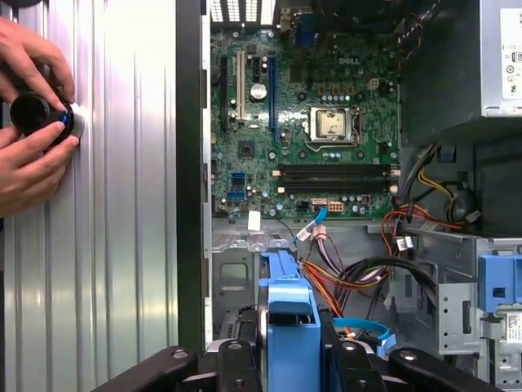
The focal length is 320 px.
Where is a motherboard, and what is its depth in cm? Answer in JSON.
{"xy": [305, 112], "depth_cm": 41.5}
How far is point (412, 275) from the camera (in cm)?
37.5
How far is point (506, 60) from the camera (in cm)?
27.8
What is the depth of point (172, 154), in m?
0.430
